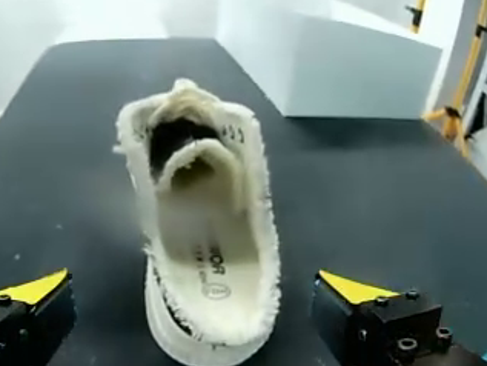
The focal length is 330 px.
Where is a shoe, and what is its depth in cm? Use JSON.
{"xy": [228, 268], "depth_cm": 19.6}
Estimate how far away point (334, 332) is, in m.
0.084
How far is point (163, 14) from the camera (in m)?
1.413
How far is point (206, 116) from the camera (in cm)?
24.8
